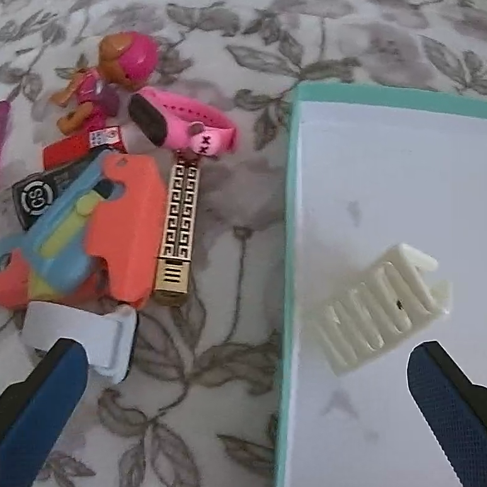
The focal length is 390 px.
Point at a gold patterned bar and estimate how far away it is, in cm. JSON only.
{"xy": [179, 239], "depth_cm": 17.9}
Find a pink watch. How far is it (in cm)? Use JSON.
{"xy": [184, 125], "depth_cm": 18.9}
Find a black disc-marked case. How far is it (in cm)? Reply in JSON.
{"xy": [46, 191], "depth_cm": 18.4}
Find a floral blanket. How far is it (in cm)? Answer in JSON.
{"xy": [213, 446], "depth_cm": 15.3}
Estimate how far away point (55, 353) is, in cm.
9.2
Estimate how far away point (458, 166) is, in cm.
20.5
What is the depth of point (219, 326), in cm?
17.9
